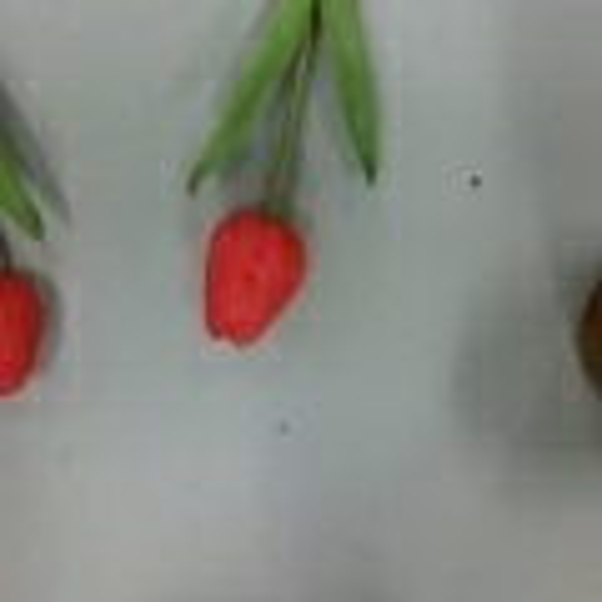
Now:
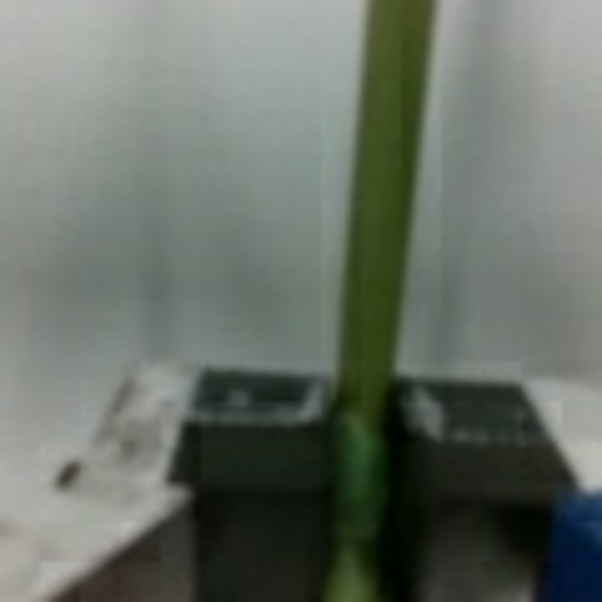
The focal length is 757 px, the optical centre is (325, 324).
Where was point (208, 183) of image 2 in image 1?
out of view
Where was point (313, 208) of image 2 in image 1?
out of view
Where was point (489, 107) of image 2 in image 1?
out of view
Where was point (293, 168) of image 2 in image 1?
out of view
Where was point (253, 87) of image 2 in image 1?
out of view
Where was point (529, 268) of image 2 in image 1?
out of view
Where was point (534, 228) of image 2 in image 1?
out of view
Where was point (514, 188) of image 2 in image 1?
out of view
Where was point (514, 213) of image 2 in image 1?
out of view
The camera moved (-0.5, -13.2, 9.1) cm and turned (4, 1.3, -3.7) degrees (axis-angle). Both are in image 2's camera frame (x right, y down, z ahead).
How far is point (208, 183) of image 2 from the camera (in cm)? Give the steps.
Same point in image 1: out of view, so can't triangulate
Depth by eye ≈ 32.2 cm
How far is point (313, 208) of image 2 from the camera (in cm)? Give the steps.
Same point in image 1: out of view, so can't triangulate
Depth by eye ≈ 32.3 cm
